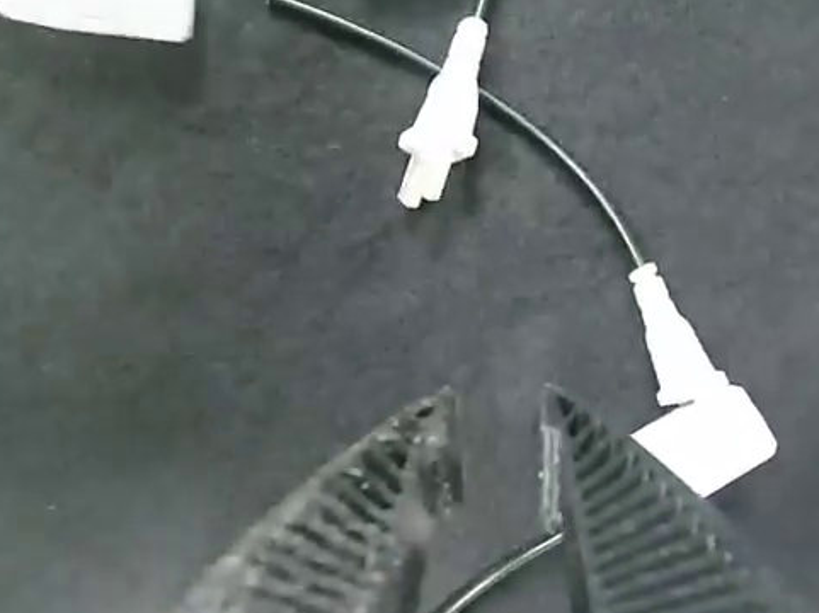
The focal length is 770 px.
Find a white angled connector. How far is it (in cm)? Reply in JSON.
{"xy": [438, 142], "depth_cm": 20.1}
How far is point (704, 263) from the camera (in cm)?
22.4
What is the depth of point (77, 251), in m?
0.203
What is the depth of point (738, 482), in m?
0.220
